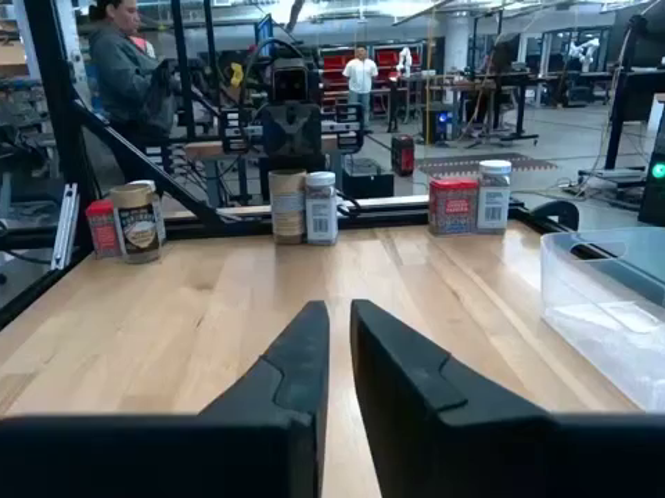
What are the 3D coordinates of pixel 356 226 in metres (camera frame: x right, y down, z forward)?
(0.038, -0.038, 0.769)

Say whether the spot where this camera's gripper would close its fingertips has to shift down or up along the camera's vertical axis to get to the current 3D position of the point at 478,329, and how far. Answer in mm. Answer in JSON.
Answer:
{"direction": "down", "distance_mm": 60}

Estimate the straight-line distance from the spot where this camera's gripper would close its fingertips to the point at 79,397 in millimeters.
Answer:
347

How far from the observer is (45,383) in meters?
0.379

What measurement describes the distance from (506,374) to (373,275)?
0.224m

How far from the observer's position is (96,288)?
1.870ft

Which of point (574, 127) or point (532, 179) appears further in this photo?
point (574, 127)

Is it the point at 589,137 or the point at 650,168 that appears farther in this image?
the point at 589,137

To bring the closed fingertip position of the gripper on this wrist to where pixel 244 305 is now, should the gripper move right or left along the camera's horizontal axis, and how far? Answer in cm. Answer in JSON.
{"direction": "left", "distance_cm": 10.2}

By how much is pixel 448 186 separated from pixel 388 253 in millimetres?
142

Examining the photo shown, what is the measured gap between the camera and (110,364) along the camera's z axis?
406 millimetres

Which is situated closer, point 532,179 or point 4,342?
point 4,342

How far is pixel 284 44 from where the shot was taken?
603mm

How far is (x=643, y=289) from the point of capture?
44.9cm

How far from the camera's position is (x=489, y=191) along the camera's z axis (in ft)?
2.285

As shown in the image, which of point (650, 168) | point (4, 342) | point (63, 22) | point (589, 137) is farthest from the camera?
point (589, 137)

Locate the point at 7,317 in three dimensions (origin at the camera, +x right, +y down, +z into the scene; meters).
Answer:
(-0.385, 0.081, 0.497)

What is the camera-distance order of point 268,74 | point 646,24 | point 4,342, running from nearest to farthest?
point 4,342, point 268,74, point 646,24

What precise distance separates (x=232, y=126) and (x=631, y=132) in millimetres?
5092

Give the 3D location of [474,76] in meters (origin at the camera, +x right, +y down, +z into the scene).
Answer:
(1.439, -1.768, 4.777)

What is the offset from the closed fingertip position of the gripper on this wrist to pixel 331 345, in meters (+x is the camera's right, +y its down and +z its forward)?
(-0.002, 0.073, 0.323)

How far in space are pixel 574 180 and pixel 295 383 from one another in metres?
4.853

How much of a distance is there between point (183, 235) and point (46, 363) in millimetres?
366

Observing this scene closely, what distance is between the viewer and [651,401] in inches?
13.81

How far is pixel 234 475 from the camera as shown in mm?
36

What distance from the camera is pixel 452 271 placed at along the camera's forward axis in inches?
23.09

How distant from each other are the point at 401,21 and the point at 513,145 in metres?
1.937
